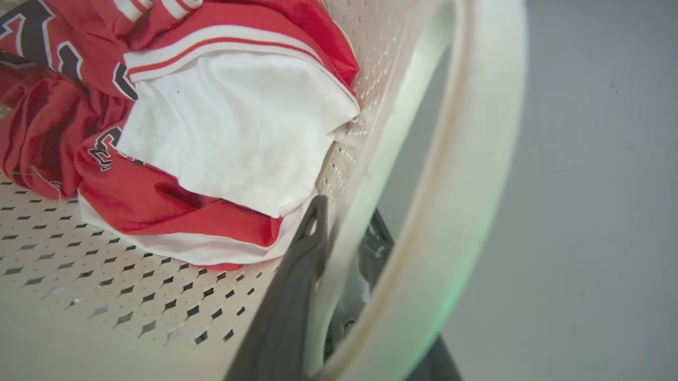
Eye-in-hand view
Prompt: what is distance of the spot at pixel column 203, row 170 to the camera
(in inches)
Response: 7.3

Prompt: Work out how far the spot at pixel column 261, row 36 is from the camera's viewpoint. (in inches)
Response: 6.8

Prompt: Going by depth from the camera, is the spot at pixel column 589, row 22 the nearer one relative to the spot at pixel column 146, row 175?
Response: No

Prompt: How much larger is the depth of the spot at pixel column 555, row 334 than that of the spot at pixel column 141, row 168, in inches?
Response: 2.9

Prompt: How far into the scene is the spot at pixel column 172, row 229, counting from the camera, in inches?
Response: 7.4

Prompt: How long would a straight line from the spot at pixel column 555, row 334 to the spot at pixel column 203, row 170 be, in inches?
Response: 14.8

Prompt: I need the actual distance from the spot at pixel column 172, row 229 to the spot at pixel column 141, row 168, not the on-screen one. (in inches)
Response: 2.1

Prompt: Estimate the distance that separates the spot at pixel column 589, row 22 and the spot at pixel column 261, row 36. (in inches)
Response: 19.1

